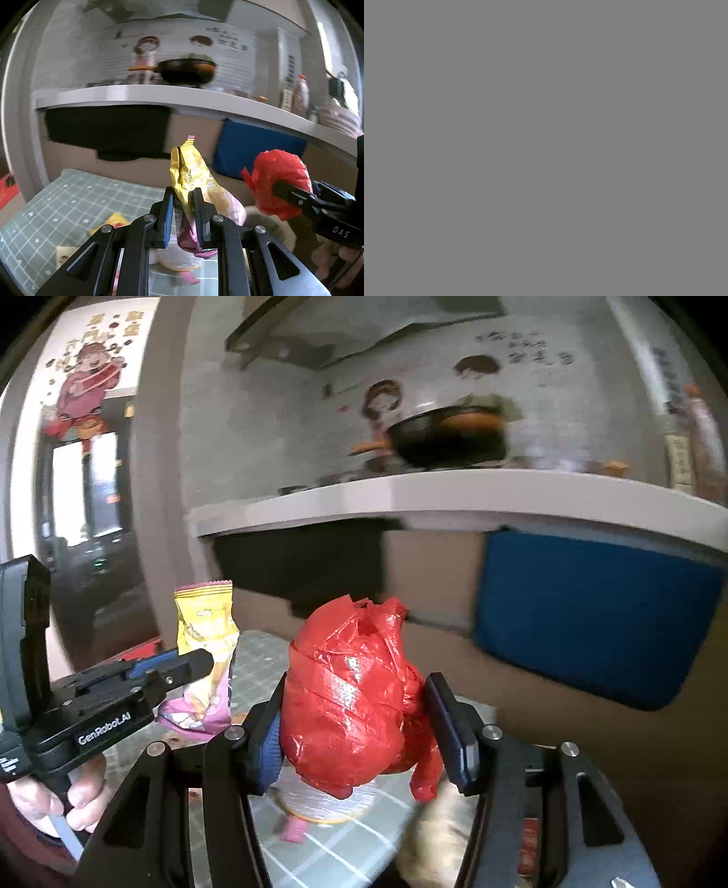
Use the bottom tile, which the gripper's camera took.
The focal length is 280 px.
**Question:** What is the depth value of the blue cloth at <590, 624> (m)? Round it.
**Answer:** The blue cloth at <590, 624> sits about 0.27 m away.

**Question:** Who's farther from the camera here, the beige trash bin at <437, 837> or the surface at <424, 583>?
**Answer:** the surface at <424, 583>

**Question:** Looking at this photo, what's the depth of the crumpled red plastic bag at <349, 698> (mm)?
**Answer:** 83 mm from the camera.

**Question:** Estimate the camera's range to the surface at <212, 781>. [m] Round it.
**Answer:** The depth is 0.05 m.

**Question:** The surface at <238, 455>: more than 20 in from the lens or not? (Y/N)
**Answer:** Y

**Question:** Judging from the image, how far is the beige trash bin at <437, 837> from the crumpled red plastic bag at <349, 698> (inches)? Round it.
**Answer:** Close to 9 in.

